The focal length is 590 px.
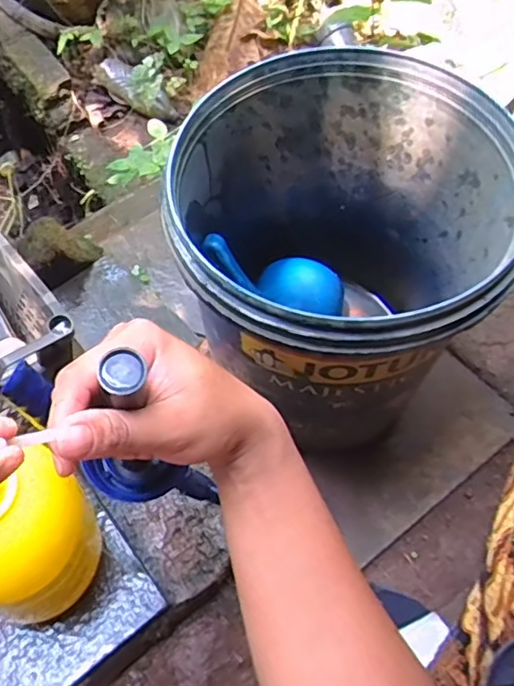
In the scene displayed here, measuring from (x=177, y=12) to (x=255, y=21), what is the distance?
0.218 metres

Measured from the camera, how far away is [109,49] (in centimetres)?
149.4

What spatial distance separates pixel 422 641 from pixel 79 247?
62.1cm

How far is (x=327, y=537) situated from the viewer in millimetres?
363

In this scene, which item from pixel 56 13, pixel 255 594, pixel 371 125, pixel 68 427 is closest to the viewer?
pixel 68 427

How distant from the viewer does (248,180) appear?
2.270 ft

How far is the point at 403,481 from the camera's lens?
739 mm

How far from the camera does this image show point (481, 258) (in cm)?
58.9

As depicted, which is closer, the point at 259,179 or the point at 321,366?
the point at 321,366

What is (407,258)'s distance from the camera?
2.386ft

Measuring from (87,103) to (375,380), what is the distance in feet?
4.315

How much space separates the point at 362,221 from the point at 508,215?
22.5cm

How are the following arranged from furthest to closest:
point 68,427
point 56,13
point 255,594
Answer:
point 56,13 > point 255,594 > point 68,427

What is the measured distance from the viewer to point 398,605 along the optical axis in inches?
25.83

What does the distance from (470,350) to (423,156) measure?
12.25 inches

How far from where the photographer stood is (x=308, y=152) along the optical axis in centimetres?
67.2

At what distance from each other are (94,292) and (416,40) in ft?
3.761

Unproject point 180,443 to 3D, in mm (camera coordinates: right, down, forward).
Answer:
(-40, 51, 308)

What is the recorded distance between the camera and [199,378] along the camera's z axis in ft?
1.035

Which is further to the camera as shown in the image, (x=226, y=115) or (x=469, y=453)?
(x=469, y=453)

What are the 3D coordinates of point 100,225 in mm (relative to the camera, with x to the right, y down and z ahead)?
(-271, -203, 997)

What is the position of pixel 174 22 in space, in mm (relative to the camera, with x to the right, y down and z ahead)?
(-217, -843, 1503)

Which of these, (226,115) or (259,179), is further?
(259,179)
